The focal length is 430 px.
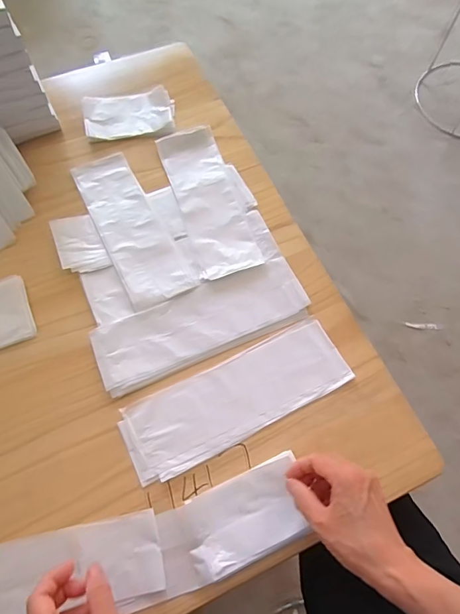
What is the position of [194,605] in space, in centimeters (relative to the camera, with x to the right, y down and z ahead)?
(-3.4, 28.6, 41.7)

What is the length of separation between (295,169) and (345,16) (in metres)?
0.671

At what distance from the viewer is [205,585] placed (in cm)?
42.4

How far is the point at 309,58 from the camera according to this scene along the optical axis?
55.15 inches

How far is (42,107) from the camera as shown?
0.592 m

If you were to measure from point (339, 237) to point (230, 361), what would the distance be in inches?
27.59

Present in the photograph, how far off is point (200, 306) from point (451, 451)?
69.1 centimetres

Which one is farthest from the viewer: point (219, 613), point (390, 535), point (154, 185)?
point (219, 613)

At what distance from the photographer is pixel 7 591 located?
413 mm

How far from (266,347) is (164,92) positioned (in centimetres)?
42.0

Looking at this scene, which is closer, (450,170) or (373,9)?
(450,170)

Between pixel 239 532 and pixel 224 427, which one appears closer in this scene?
pixel 239 532

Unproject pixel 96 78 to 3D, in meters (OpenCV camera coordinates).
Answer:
(-0.210, -0.360, 0.685)

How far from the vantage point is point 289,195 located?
111.4cm

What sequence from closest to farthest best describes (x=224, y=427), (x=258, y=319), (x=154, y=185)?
(x=224, y=427) → (x=258, y=319) → (x=154, y=185)

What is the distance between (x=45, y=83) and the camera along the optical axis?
0.681 m

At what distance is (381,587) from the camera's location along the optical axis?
13.16 inches

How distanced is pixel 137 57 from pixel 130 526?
0.675m

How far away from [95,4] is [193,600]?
1638 millimetres

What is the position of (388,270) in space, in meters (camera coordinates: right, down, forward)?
(0.393, -0.090, 1.081)

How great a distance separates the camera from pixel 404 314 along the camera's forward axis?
1.054 m

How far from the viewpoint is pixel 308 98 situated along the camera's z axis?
127.9 cm

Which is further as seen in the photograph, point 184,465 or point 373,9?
point 373,9
